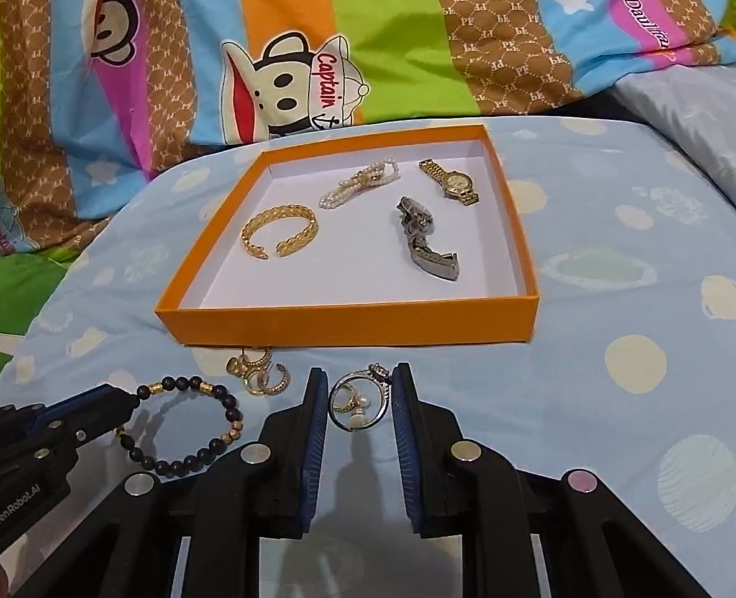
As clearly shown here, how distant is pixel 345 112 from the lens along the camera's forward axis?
0.466m

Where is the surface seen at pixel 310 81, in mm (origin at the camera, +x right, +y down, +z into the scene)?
(-78, -298, 464)

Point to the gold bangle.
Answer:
(278, 235)

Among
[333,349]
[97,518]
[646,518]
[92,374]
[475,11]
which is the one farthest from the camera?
[475,11]

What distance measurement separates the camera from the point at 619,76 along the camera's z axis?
1.112 feet

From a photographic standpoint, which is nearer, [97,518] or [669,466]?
[97,518]

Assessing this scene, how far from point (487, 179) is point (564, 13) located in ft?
1.189

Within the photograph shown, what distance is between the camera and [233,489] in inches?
2.59

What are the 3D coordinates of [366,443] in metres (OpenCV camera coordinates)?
(0.000, 0.063, 0.162)

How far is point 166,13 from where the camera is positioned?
44.7 centimetres

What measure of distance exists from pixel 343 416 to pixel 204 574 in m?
0.128

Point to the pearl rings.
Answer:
(356,399)

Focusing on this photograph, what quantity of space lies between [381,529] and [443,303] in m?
0.099

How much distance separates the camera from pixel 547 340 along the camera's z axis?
177 millimetres

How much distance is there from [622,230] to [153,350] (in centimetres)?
32.5

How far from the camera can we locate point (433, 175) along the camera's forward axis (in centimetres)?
29.8

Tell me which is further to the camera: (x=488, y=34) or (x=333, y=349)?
(x=488, y=34)

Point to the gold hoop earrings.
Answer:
(259, 371)

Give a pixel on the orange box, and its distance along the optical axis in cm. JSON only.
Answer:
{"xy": [346, 317], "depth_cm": 18.1}

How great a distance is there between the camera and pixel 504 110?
42.2 cm

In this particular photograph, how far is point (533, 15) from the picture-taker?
0.386 m
